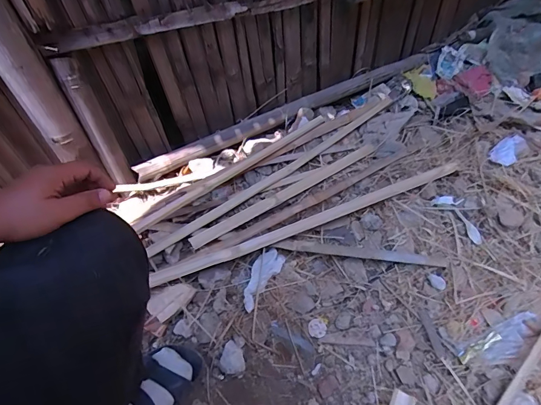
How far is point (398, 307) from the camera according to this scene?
75.6 cm

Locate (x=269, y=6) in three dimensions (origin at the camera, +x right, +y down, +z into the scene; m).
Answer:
(-0.002, -0.435, 0.838)

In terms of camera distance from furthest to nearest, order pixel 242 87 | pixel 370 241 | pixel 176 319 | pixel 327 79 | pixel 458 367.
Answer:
pixel 327 79
pixel 242 87
pixel 370 241
pixel 176 319
pixel 458 367

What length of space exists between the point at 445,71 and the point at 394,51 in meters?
0.17

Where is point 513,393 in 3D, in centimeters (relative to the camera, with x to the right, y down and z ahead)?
(38.6, 30.5, 60.1)

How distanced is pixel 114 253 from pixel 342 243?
546mm

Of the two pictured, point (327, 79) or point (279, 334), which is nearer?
point (279, 334)

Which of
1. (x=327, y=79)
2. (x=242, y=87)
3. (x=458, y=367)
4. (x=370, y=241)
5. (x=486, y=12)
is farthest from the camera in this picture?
(x=486, y=12)

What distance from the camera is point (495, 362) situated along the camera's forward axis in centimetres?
67.6

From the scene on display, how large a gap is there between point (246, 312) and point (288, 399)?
0.563 ft

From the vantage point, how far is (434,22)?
1171 millimetres

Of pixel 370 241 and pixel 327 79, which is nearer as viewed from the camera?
pixel 370 241

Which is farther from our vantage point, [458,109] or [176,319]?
[458,109]

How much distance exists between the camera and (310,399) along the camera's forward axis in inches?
26.55

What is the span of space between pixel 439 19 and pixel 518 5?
0.28m

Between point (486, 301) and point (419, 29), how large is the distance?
2.758 feet

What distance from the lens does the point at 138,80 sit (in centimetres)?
80.2

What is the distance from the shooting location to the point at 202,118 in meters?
0.93

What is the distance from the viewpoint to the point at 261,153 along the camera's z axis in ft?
3.10

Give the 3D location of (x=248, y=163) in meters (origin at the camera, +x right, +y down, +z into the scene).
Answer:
(-0.054, -0.096, 0.929)

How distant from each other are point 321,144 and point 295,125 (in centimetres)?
8.7

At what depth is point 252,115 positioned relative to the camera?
1005 millimetres

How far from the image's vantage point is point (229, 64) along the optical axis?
896 millimetres
